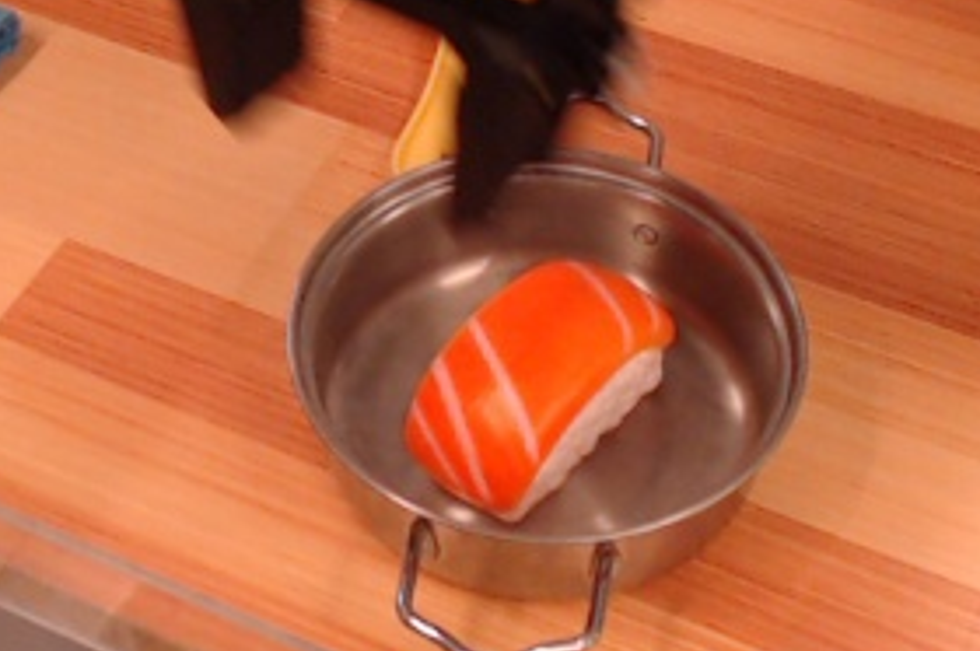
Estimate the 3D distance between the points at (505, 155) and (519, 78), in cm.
1.9
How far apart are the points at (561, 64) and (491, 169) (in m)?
0.025
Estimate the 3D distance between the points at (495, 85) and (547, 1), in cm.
1.7
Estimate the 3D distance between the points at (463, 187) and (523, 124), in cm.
2.4
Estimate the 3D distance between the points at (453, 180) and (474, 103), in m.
0.022
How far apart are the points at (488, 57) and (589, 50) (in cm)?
1.8
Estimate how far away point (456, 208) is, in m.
0.397
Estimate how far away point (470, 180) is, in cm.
38.9
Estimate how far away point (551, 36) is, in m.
0.366
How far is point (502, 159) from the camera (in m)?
0.380
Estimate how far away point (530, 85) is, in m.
0.368
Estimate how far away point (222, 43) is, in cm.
41.1
